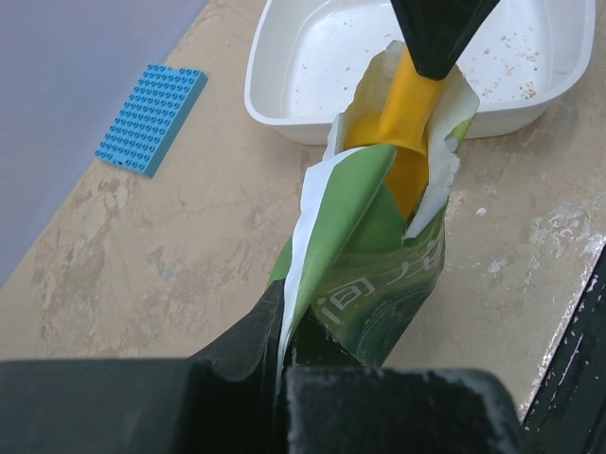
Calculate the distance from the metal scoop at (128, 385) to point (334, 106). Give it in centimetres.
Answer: I'd need a view that shows the metal scoop, and this one doesn't.
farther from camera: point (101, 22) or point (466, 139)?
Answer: point (101, 22)
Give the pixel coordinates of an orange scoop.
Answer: (404, 118)
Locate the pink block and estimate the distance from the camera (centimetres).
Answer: I can't answer that: there isn't a pink block in the photo.
